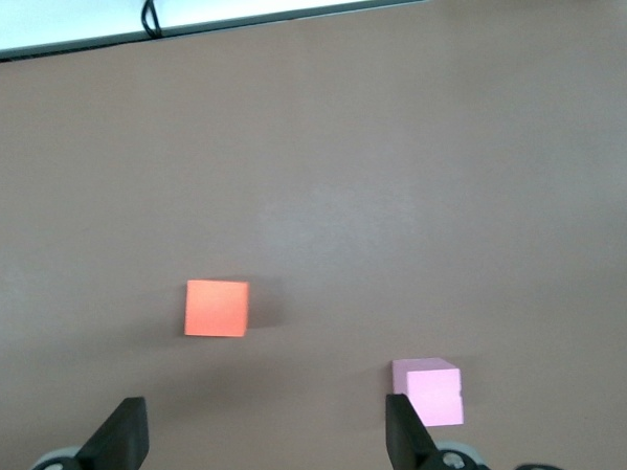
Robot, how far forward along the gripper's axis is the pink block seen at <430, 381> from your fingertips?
27.0 cm

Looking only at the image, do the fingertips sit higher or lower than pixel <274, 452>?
higher

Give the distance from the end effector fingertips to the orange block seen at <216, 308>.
28.4 cm

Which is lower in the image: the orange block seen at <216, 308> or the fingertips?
the fingertips

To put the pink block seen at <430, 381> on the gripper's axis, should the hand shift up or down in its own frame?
down

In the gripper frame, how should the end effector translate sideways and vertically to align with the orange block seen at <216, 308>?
7.1 cm to the left, then 3.2 cm down

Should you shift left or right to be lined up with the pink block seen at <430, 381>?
right

